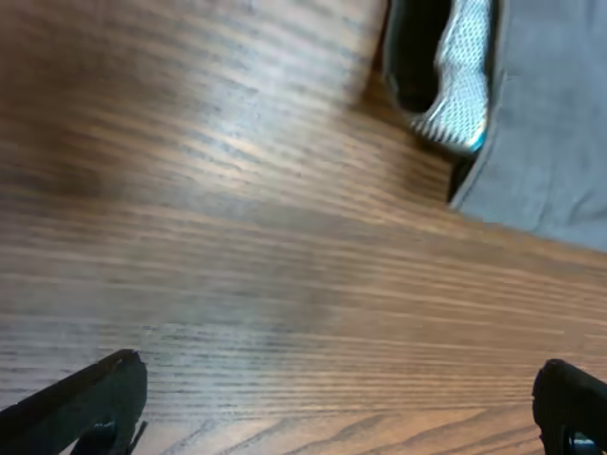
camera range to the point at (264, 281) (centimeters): 15.7
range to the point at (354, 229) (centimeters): 16.3
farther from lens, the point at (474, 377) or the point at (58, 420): point at (474, 377)
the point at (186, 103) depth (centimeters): 13.2
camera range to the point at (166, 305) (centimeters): 14.8
